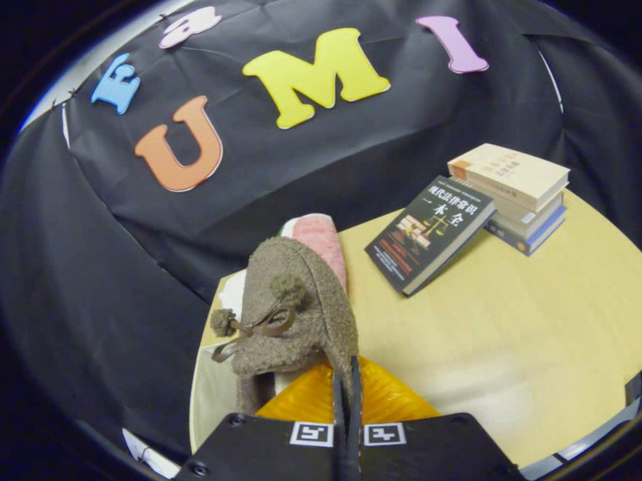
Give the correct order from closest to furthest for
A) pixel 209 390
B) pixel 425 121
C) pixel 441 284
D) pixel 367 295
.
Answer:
1. pixel 209 390
2. pixel 441 284
3. pixel 367 295
4. pixel 425 121

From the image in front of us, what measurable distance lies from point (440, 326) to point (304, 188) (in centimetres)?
58.4

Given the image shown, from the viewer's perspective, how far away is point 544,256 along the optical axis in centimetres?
33.2

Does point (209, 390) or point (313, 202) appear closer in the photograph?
point (209, 390)

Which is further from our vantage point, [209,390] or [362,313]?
[362,313]

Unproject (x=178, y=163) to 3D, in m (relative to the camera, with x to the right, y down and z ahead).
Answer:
(-0.497, -0.301, 0.689)

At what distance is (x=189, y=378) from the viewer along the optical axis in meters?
0.795

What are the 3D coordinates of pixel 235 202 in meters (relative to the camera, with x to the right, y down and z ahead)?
(-0.288, -0.146, 0.773)

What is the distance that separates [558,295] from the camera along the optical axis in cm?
25.9

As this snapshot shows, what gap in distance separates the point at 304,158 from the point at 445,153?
0.449 m

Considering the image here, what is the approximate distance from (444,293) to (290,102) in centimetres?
69.1

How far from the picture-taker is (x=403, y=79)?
1.761 ft

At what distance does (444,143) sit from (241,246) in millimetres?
805

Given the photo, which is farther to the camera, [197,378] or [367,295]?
[367,295]

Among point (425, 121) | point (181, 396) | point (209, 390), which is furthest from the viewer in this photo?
point (181, 396)

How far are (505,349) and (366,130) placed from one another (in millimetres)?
703

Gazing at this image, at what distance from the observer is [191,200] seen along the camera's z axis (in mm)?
764

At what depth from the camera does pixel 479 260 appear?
0.427 m

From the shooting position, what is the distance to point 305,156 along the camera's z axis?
2.271 ft

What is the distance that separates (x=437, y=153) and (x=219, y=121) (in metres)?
0.697

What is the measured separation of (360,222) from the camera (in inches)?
32.16

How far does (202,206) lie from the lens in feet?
2.557

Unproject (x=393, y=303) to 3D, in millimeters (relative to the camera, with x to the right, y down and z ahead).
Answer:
(143, 145, 459)
